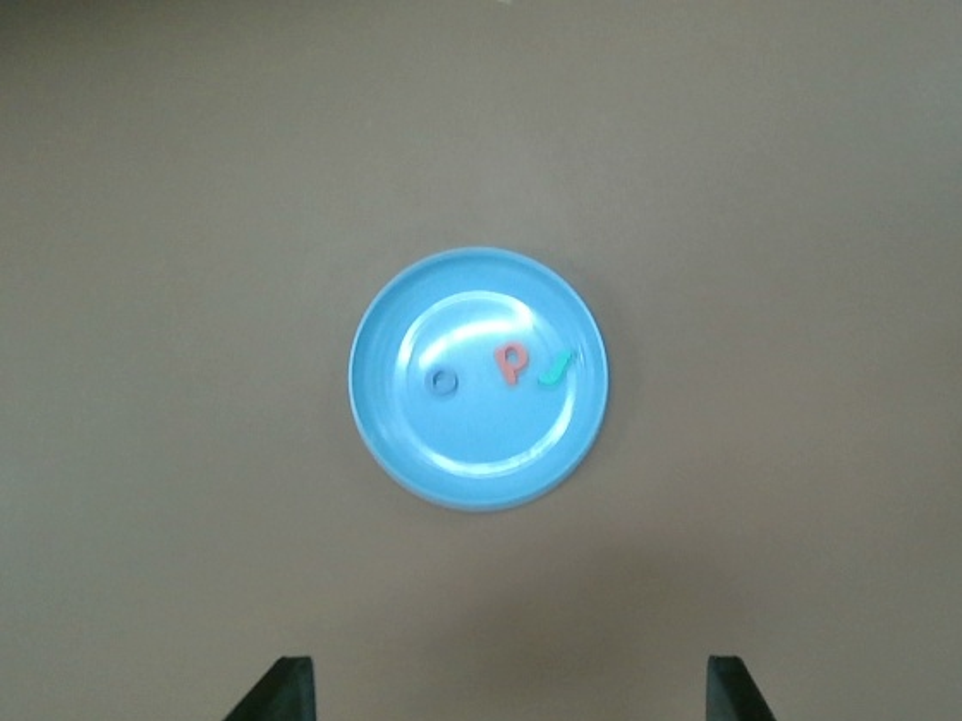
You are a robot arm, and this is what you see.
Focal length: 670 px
Along the line the hand is pointing, how far ahead of the fingertips does the blue plate at <478, 356> lie? Measure in millimeters.
Answer: 373mm
Does the blue plate at <478, 356> appear on the right-hand side relative to the gripper? (yes/no)
Answer: no
